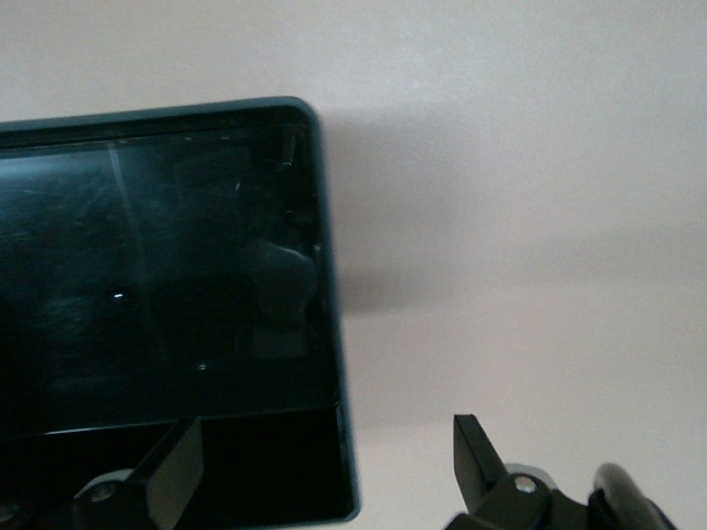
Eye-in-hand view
Depth of pixel x=482, y=293 from the viewer in centimetres? Leave out the unit. Answer: 32.7
For this image, determine the depth of pixel x=325, y=123. Report lengths in centimetres. Leave out the unit. Answer: 28.3
If you measured from the camera, would pixel x=472, y=403 or pixel x=144, y=201 be closer? Answer: pixel x=144, y=201
What distance separates pixel x=527, y=152 from the camera in centimetres? Leave out the unit. Answer: 29.5
Taking 10 cm as the threshold, is pixel x=183, y=21 beyond it from the camera? Reply YES or NO. Answer: YES
